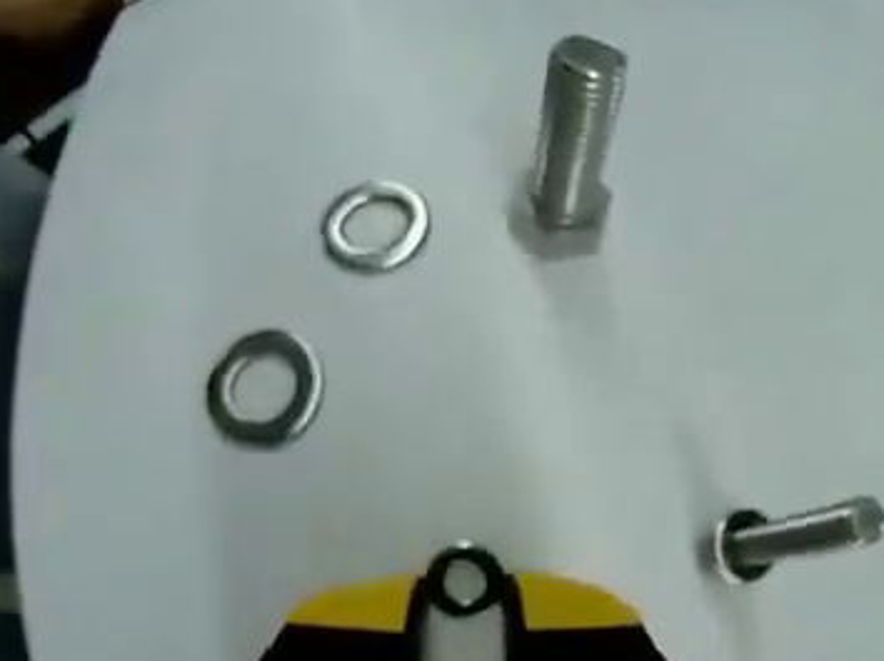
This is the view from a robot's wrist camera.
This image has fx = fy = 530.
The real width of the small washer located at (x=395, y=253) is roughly 3.5 centimeters.
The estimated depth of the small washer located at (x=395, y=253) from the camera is 16.5 centimeters.
